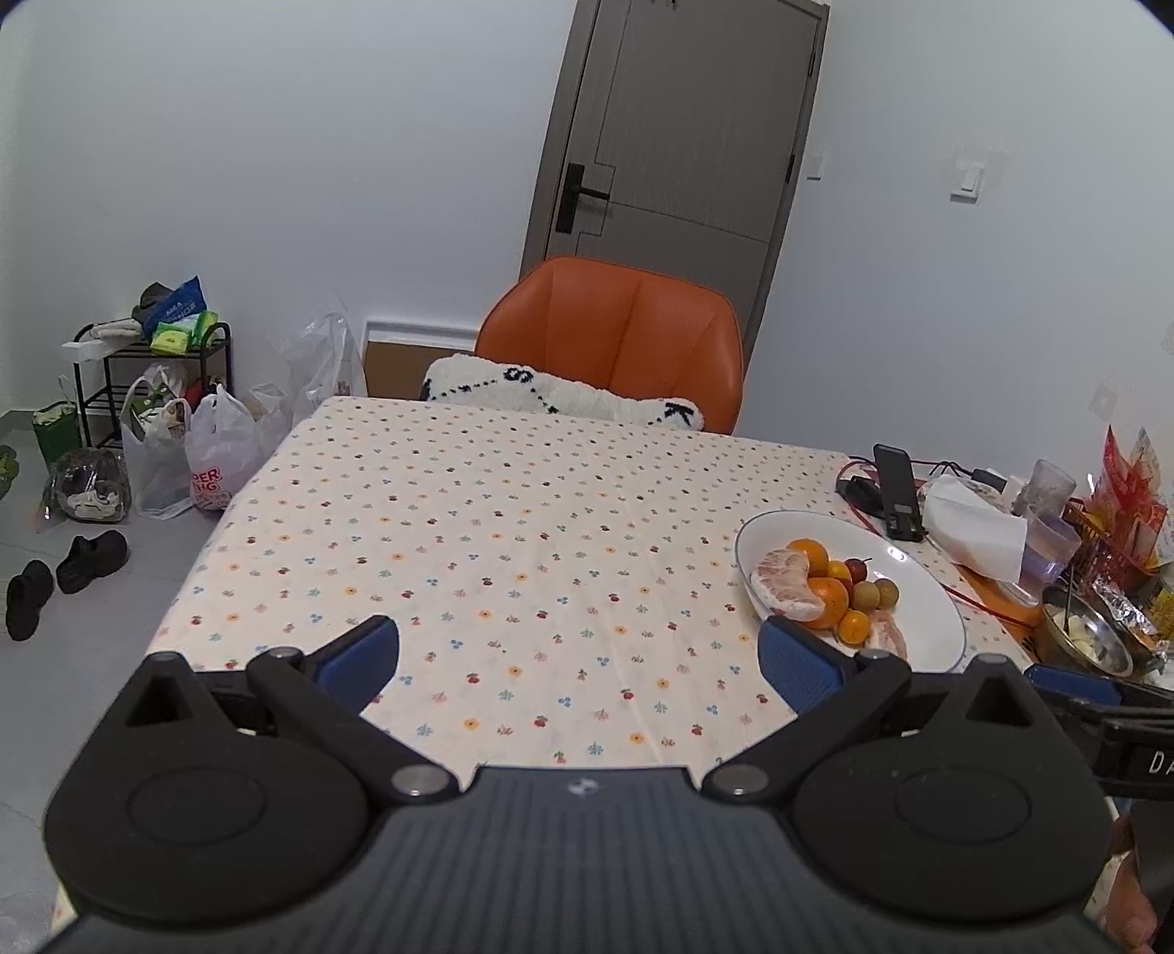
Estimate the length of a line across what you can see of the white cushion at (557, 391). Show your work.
True span ≈ 46.3 cm
Opposite edges: (425, 375), (699, 410)
Apparent span = √((699 - 425)² + (410 - 375)²) = 276 px
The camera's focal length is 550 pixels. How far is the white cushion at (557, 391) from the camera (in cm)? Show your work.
Depth = focal length × true span / apparent span = 550 × 46.3 / 276 = 92.3 cm
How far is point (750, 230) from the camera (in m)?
1.699
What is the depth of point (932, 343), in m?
1.076
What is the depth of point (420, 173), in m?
1.456
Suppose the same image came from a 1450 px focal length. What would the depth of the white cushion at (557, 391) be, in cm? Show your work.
Depth = focal length × true span / apparent span = 1450 × 46.3 / 276 = 243.2 cm
